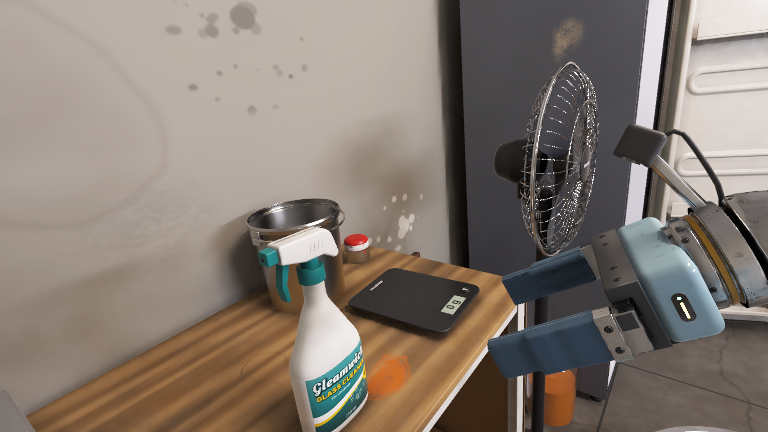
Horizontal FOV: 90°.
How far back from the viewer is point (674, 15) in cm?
137.9

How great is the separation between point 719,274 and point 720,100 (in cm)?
165.2

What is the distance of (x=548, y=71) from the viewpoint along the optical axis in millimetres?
1158

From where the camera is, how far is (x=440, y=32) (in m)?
1.370

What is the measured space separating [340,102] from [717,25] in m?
1.314

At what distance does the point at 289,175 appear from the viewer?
935mm

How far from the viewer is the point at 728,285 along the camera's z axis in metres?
0.230

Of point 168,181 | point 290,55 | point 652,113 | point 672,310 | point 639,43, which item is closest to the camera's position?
point 672,310

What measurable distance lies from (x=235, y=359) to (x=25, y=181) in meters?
0.413

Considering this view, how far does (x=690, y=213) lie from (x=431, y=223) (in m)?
1.228

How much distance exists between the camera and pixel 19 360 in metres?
0.586

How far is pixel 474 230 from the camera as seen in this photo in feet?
4.916

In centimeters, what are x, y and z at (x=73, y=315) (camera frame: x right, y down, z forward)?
(-50.8, 16.3, 63.2)

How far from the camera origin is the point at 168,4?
2.241 feet

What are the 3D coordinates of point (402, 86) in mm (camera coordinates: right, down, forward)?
(59, -415, 1238)

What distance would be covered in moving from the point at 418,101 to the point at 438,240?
0.549m

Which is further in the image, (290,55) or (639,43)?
(639,43)

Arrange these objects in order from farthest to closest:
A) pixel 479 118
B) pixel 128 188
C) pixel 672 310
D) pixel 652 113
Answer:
pixel 652 113 > pixel 479 118 > pixel 128 188 > pixel 672 310

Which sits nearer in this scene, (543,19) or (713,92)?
(543,19)

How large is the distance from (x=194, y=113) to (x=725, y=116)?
1787 millimetres

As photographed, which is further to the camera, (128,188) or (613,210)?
(613,210)

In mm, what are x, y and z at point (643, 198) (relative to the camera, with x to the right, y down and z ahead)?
(1060, -71, 1578)

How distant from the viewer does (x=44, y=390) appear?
24.19 inches
